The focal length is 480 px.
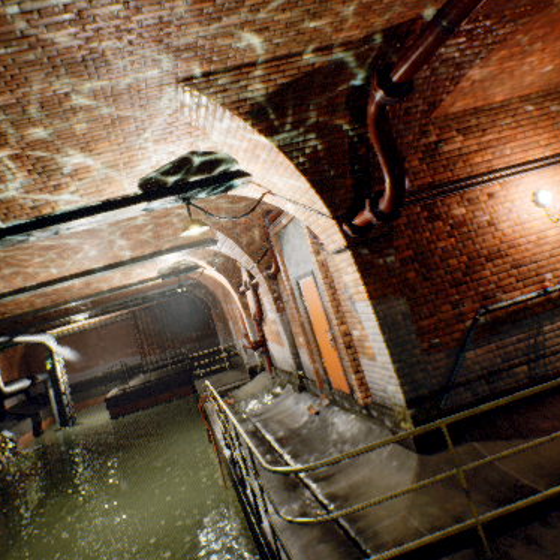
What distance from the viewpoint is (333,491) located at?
21.3ft

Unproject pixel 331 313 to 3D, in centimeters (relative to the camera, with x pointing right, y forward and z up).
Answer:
(79, 801, -50)

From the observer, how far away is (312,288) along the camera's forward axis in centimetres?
895

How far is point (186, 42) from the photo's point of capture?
361cm

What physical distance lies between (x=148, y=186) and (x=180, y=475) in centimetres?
2357

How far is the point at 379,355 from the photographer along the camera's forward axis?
662 cm

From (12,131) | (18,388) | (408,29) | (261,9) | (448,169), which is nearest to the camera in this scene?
(261,9)

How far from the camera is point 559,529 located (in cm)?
487

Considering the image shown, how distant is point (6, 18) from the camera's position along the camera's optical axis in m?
2.50

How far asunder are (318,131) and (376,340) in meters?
2.81

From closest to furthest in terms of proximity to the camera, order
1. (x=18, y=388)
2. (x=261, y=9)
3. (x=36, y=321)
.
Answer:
(x=261, y=9)
(x=36, y=321)
(x=18, y=388)

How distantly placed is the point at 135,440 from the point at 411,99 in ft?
85.0

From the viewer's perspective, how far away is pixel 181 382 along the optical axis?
27.8 meters

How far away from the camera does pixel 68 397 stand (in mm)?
28302

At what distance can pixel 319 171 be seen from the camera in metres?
5.85

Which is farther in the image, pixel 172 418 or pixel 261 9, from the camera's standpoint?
pixel 172 418

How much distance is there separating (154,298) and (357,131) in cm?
2131

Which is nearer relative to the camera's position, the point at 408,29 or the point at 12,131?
the point at 12,131

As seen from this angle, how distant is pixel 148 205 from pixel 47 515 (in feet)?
81.6

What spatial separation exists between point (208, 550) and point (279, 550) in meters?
13.8

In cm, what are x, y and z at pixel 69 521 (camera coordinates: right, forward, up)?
(-1056, 2416, -1196)

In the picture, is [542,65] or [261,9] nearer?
[261,9]

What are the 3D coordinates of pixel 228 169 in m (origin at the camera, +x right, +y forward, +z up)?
(-0.71, 6.38, 1.51)
